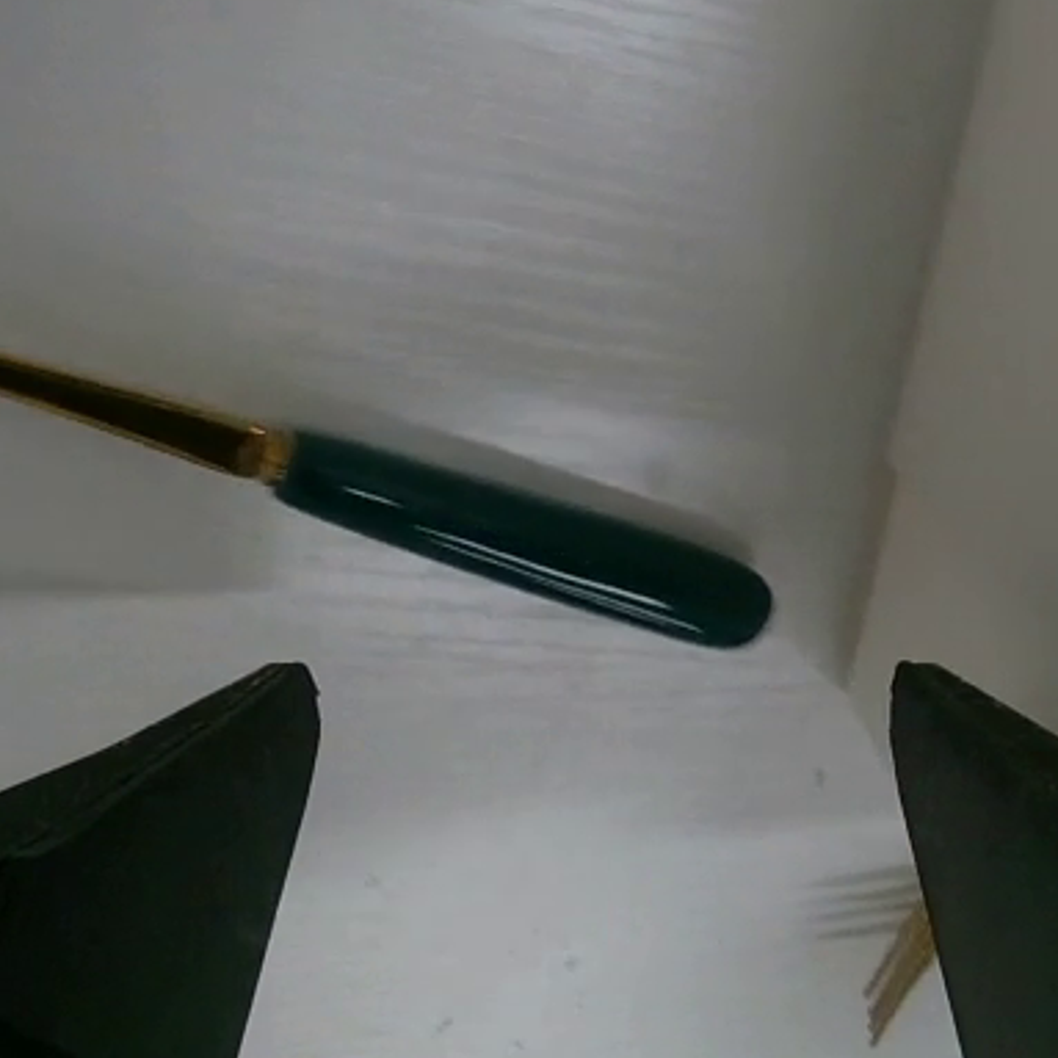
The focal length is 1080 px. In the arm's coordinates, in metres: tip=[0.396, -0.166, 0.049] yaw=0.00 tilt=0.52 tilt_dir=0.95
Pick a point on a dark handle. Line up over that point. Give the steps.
Dark handle: at (614, 567)
Where the gripper would land: (553, 607)
Gap right in the picture ≈ 0.010 m
Gap up in the picture ≈ 0.005 m
Picture right, in the arm's axes = (cos(yaw), sin(yaw)) = (cos(0.00), sin(0.00)) = (1.000, 0.000)
Picture up, in the arm's axes = (-sin(yaw), cos(yaw)) = (0.000, 1.000)
Move = gap right · picture right + gap up · picture up = 0.010 · (1.000, 0.000) + 0.005 · (0.000, 1.000) = (0.010, 0.005) m
Goal = tip + move = (0.396, -0.166) + (0.010, 0.005) = (0.406, -0.161) m
Distance to move = √(0.010² + 0.005²) = 0.011 m
Already lined up (within 0.02 m)? 0.011 < 0.02, so yes
